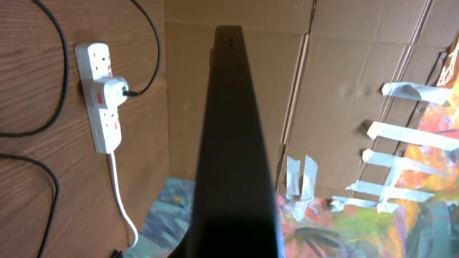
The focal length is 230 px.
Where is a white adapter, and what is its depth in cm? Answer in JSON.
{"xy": [104, 87], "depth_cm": 38.0}
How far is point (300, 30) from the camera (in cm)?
69.6
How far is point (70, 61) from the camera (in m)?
0.366
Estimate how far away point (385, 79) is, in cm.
73.0
